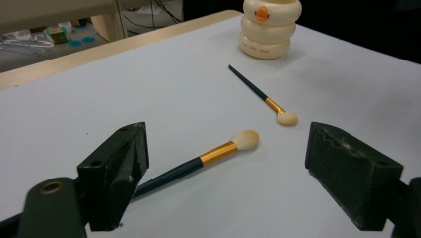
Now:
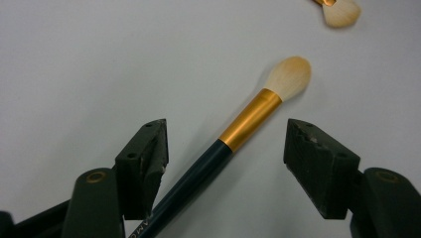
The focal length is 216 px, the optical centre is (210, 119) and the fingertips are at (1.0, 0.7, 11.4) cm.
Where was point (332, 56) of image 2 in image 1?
[276, 137]
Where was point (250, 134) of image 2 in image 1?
[216, 160]
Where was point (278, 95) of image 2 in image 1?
[236, 145]
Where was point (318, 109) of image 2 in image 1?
[262, 160]
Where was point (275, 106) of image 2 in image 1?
[234, 150]
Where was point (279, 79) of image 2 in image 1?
[238, 137]
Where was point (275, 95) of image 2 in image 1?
[235, 144]
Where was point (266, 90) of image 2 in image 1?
[231, 141]
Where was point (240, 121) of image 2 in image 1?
[212, 151]
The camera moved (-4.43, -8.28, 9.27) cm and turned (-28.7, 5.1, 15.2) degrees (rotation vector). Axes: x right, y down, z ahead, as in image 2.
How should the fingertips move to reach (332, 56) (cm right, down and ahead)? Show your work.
Match in image 1: (276, 137)
Lens distortion: small
Corrected for the turn = (276, 137) rotated by (28.7, -5.1, -15.2) degrees = (249, 7)
Disparity in x = 249 − 332 = -83 px
Pixels from centre = 249 − 210 = 39 px
Depth = (focal length × move right − pixels from centre × move ahead) ÷ disparity = (216 × (-4.43) − 39 × 9.27) ÷ (-83) = (-956.88 − 361.53) ÷ (-83) = -1318.41 ÷ (-83) = 15.9 cm
Right of the camera = (x − centre x) × depth ÷ focal length = (332 − 210) × 15.9 ÷ 216 = 9.0 cm
Down from the camera = (y − centre y) × depth ÷ focal length = (56 − 119) × 15.9 ÷ 216 = -4.6 cm
Offset = (right, down, depth) − fingertips = (9.0, -4.6, 15.9) − (1.0, 0.7, 11.4) = (8.0, -5.3, 4.5) cm
Would the fingertips close on that exact spot? no
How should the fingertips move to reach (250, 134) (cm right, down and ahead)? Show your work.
Match in image 1: (216, 160)
Lens distortion: small
Corrected for the turn = (216, 160) rotated by (28.7, -5.1, -15.2) degrees = (192, 50)
Disparity in y = 50 − 134 = -84 px
Pixels from centre = 50 − 119 = -69 px
Depth = (focal length × move down − pixels from centre × move ahead) ÷ disparity = (216 × (-8.28) − (-69) × 9.27) ÷ (-84) = (-1788.48 − (-639.63)) ÷ (-84) = -1148.85 ÷ (-84) = 13.7 cm
Right of the camera = (x − centre x) × depth ÷ focal length = (250 − 210) × 13.7 ÷ 216 = 2.5 cm
Down from the camera = (y − centre y) × depth ÷ focal length = (134 − 119) × 13.7 ÷ 216 = 1.0 cm
Offset = (right, down, depth) − fingertips = (2.5, 1.0, 13.7) − (1.0, 0.7, 11.4) = (1.5, 0.3, 2.3) cm
Would the fingertips close on that exact spot? no
